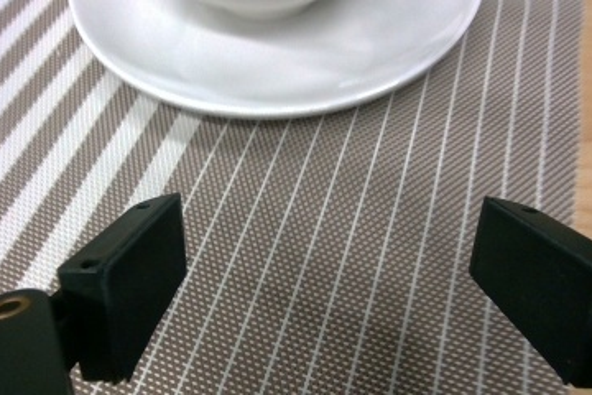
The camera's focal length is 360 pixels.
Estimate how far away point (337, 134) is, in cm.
15.1
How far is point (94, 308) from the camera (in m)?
0.062
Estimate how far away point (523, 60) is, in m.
0.163
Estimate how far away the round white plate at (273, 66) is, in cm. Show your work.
Actual size ≈ 13.9 cm
Edges: (99, 59), (438, 59)
Apparent size = 438 - 99 = 339 px
Distance = focal length * actual size / apparent size = 360 * 13.9 / 339 = 14.8 cm
